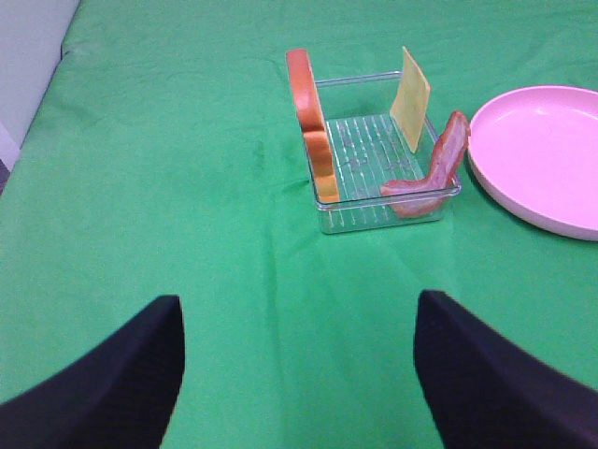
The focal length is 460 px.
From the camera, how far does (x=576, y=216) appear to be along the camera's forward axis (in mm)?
440

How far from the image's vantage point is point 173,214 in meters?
0.47

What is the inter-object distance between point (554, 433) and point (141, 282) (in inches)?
15.76

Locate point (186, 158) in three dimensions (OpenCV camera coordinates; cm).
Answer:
(-12.6, -5.2, 52.5)

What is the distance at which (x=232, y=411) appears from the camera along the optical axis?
1.127 feet

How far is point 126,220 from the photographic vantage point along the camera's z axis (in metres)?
0.47

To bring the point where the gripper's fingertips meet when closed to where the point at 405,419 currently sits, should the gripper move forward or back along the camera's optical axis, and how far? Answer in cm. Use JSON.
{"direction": "forward", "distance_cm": 21.4}

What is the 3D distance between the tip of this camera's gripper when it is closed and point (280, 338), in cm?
27.0

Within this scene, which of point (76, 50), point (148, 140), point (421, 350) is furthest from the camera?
point (76, 50)

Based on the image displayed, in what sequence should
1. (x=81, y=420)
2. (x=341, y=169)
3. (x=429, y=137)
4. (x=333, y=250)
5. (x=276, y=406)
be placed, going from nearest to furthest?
(x=81, y=420) < (x=276, y=406) < (x=333, y=250) < (x=429, y=137) < (x=341, y=169)

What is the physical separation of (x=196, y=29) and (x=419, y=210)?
47.5 cm

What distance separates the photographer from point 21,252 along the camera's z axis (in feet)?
1.47

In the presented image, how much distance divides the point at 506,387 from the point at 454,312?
1.13 inches

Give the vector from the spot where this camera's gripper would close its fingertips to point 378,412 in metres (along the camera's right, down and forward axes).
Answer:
(0.060, 0.120, 0.218)

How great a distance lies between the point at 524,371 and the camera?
8.0 cm

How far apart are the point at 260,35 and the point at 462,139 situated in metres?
0.41

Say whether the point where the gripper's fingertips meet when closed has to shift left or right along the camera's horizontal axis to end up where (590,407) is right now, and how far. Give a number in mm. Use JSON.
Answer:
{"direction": "right", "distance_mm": 43}

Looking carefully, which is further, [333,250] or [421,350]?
[333,250]

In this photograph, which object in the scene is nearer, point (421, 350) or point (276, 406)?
point (421, 350)

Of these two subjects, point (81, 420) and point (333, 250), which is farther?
point (333, 250)

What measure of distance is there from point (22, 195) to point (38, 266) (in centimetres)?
10.3

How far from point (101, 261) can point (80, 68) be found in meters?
0.35

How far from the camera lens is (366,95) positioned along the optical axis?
0.56 m

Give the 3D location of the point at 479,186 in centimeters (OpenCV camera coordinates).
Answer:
(18.8, -1.8, 47.8)

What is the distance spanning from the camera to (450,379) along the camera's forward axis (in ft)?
0.32

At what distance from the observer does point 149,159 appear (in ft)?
1.73

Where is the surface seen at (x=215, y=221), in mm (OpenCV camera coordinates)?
(-82, 17, 463)
